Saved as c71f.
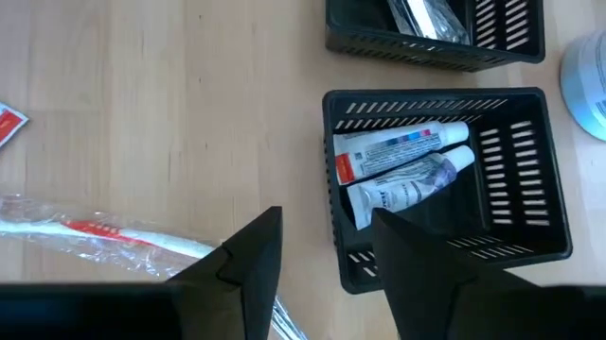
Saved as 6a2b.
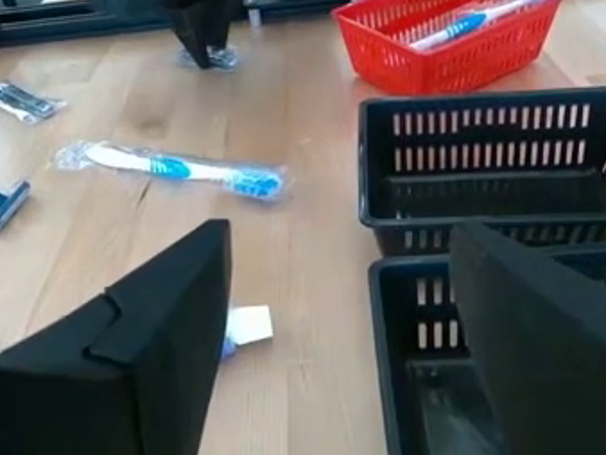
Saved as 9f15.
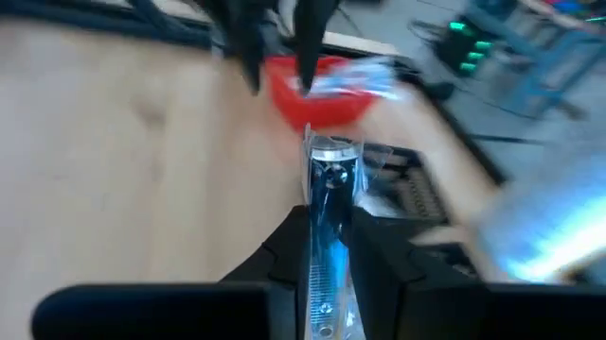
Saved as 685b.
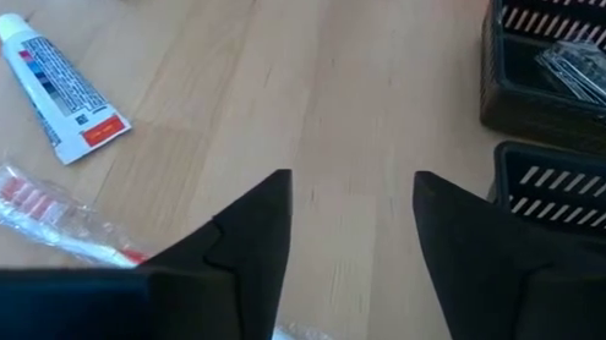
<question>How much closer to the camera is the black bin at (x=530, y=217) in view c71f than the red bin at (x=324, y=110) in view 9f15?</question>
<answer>22 centimetres</answer>
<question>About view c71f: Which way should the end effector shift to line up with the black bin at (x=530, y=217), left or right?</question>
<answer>right</answer>
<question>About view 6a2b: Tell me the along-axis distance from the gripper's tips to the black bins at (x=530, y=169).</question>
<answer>24 centimetres</answer>
